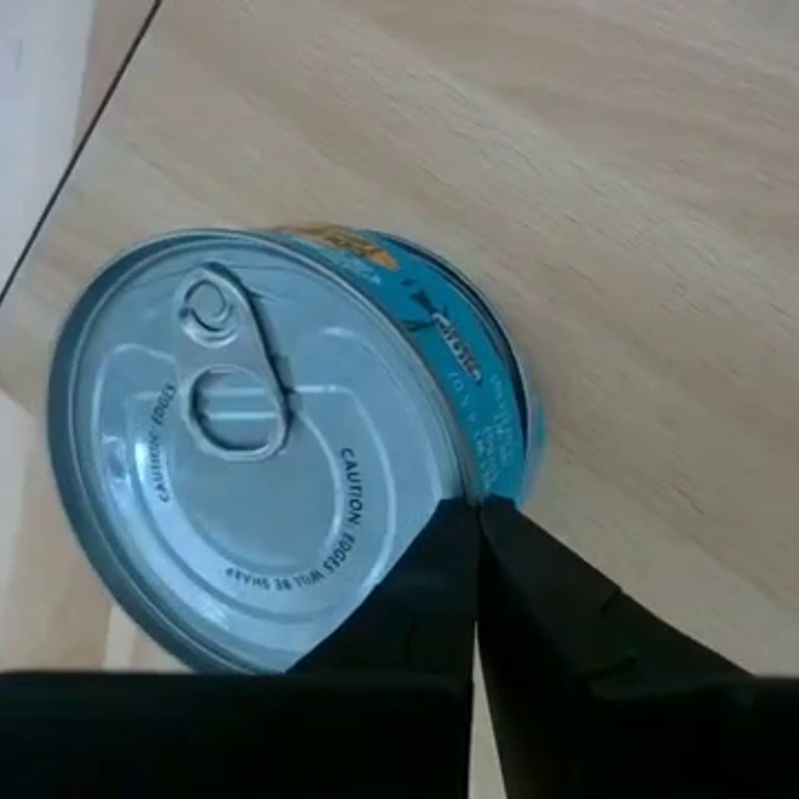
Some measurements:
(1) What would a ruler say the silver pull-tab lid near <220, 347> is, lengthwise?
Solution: ~0.03 metres
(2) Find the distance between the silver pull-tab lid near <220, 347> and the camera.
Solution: ~0.12 metres
